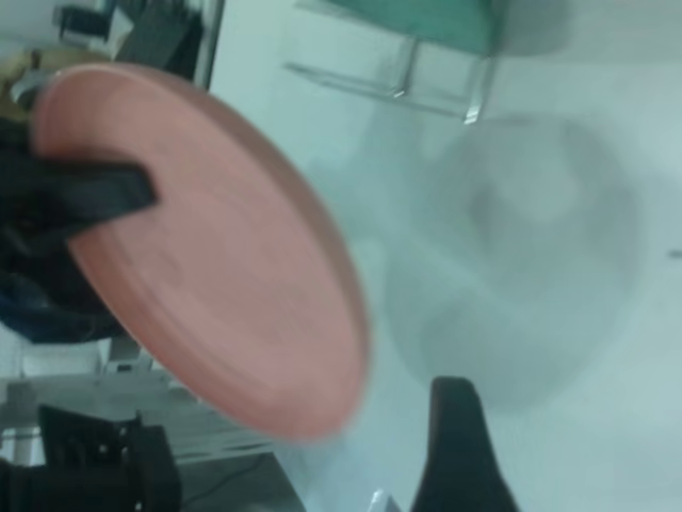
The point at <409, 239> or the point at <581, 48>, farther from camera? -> point at <409, 239>
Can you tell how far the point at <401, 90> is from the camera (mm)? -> 475
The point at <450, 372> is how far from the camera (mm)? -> 412
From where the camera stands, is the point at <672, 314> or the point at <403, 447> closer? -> point at <672, 314>
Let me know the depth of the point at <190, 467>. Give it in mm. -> 1283
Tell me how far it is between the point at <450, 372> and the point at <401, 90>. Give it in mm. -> 208
